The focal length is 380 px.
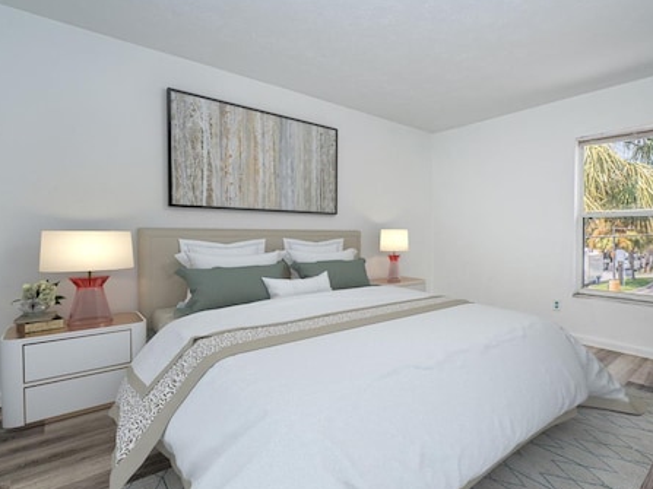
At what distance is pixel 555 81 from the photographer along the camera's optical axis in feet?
10.9

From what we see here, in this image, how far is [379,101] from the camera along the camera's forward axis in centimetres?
405

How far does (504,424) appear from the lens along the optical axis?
1.53m

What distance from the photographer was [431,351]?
5.36ft

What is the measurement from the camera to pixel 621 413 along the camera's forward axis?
226cm

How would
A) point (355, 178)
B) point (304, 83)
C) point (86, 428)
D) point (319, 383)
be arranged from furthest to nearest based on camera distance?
point (355, 178) → point (304, 83) → point (86, 428) → point (319, 383)

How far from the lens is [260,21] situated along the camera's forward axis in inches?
103

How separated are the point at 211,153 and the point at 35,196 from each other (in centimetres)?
122

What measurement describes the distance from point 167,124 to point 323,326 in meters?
2.21

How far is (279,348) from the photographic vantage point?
5.56ft

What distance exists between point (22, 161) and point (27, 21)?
0.92 meters

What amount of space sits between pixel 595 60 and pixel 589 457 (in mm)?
2922

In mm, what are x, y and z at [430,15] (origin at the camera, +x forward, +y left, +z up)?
(2415, -680, 1482)

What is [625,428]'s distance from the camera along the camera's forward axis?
6.84 ft

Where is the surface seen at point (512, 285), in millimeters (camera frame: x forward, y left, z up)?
(4291, -2191, -478)

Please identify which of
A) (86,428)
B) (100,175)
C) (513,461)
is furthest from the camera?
(100,175)

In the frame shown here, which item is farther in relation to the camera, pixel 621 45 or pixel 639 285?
pixel 639 285

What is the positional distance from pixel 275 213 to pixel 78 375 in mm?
1987

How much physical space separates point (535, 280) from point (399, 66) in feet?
8.92

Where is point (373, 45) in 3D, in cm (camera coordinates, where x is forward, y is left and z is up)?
(287, -37, 150)

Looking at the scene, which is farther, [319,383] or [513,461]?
[513,461]

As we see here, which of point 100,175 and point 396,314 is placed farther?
point 100,175

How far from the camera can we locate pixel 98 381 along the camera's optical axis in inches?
99.5
